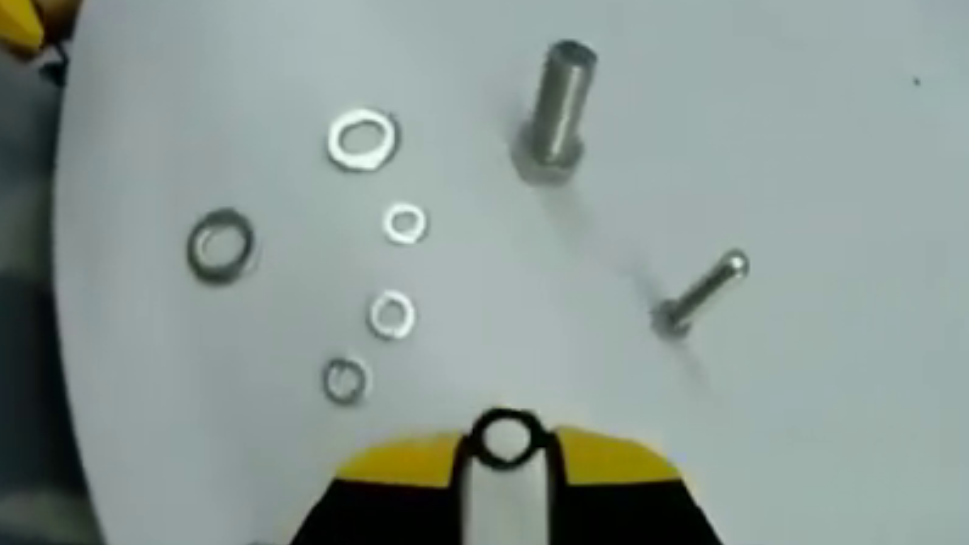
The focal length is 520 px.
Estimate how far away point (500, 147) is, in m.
0.242
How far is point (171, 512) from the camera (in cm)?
14.7
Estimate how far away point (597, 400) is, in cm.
18.6
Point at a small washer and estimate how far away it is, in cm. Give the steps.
Pixel: (356, 159)
Endpoints: (327, 141), (398, 141)
Span in the image = 398 - 327 = 71 px
Actual span ≈ 3.4 cm
Depth = focal length · actual span / span in the image = 520 · 3.4 / 71 = 24.9 cm
